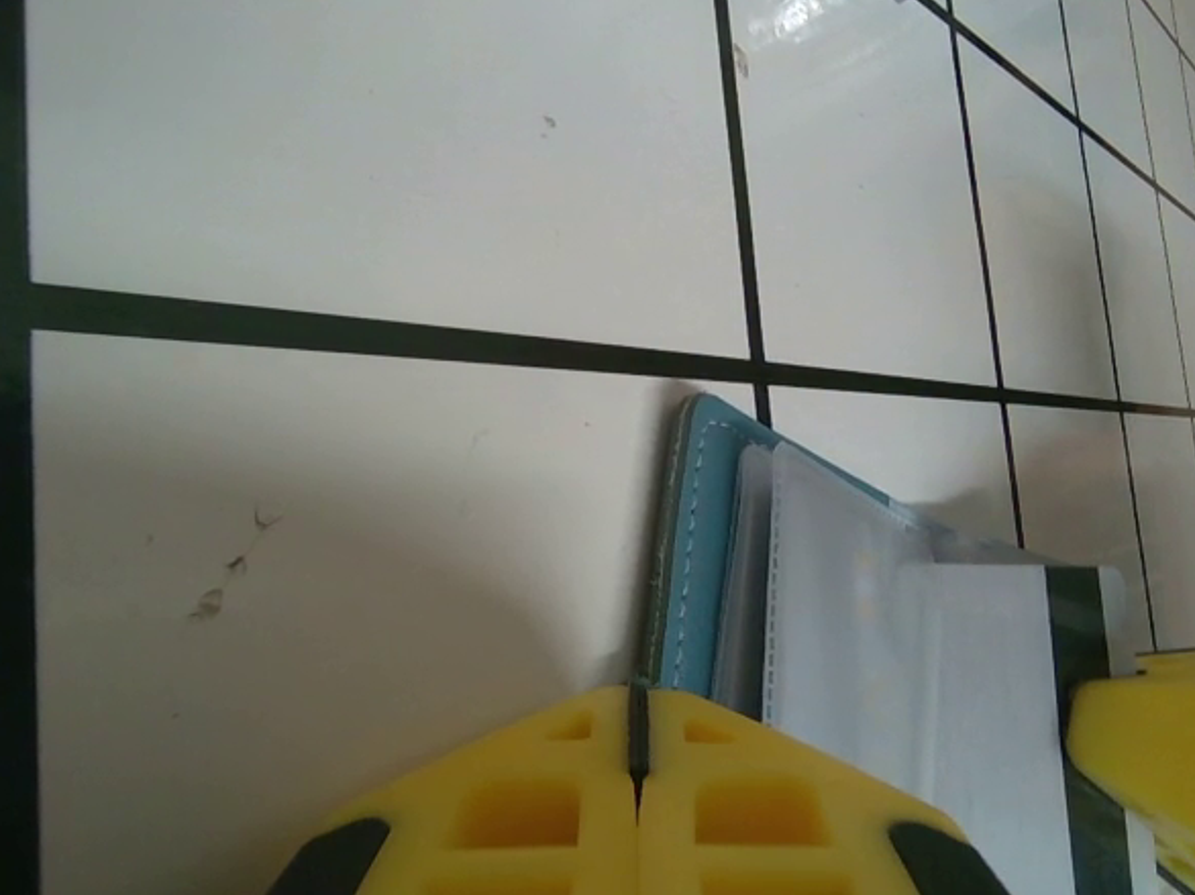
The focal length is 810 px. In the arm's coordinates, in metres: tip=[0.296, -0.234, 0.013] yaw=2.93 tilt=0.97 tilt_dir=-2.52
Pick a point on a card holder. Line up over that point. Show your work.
Card holder: pixel (702, 559)
Going straight down, the gripper lands at: (587, 724)
Gap right in the image ~ 0.017 m
Gap up in the image ~ 0.020 m
Image right, in the arm's axes = (cos(yaw), sin(yaw)) = (cos(2.93), sin(2.93)) = (-0.978, 0.210)
Image up, in the arm's axes = (-sin(yaw), cos(yaw)) = (-0.210, -0.978)
Move = gap right * image right + gap up * image up = 0.017 * (-0.978, 0.210) + 0.020 * (-0.210, -0.978) = (-0.021, -0.016) m
Target = tip + move = (0.296, -0.234) + (-0.021, -0.016) = (0.275, -0.250) m
Length of the move = sqrt((-0.021)**2 + (-0.016)**2) = 0.026 m
Already lined up (within 0.02 m)? 0.026 >= 0.02, so no
